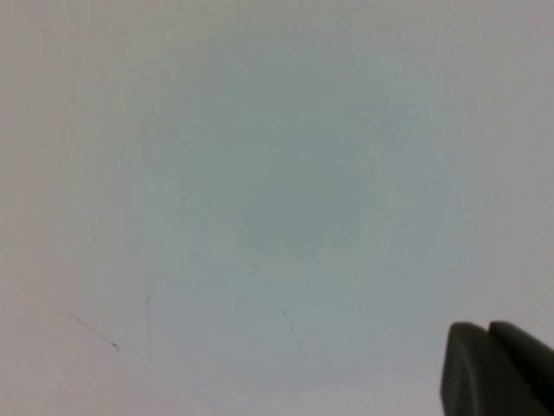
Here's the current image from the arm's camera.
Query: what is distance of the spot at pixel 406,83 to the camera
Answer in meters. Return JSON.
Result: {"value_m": 0.588}
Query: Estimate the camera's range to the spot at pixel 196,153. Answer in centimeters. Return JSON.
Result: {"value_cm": 59.5}
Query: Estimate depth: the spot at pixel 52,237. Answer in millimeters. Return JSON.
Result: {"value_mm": 602}
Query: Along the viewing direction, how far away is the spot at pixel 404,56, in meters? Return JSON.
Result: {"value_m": 0.583}
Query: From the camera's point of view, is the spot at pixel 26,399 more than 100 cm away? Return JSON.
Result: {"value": false}
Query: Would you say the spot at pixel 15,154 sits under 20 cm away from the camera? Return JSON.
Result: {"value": false}
